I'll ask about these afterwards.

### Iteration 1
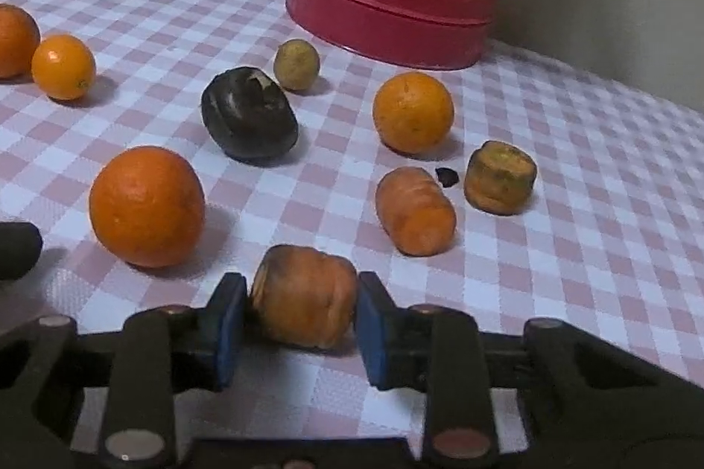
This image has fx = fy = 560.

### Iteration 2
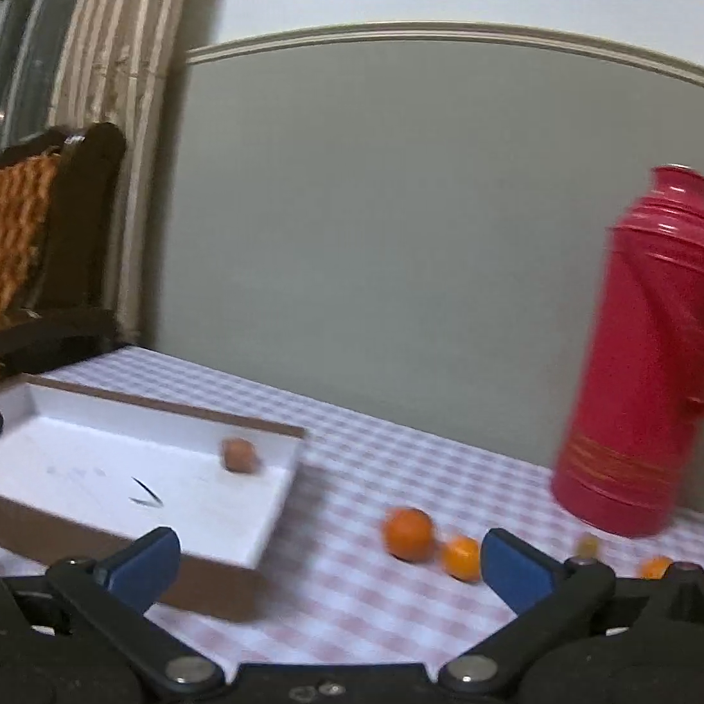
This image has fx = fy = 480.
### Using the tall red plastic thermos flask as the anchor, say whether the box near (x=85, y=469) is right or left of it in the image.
left

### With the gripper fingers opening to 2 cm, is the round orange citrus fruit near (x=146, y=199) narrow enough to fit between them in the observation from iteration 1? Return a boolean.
false

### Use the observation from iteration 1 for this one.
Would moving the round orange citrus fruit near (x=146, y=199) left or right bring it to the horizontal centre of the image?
right

